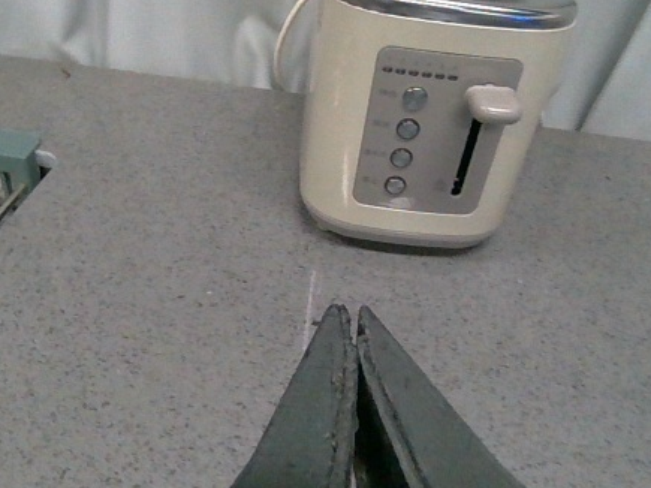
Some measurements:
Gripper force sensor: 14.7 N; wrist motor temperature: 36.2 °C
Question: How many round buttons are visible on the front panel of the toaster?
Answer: Four round buttons

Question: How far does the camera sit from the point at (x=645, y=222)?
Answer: 52 cm

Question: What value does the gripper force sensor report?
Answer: The gripper force sensor reports 14.7 N.

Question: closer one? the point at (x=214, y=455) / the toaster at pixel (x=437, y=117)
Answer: The point at (x=214, y=455)

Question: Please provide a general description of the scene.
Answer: A cream-coloured toaster with a silver control panel stands on a grey surface in front of pale hanging fabric. The dark jaws of a gripper extend into view from the bottom, and part of a green object is visible at the left edge.

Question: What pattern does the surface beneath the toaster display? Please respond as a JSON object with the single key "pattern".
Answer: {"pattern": "speckled"}

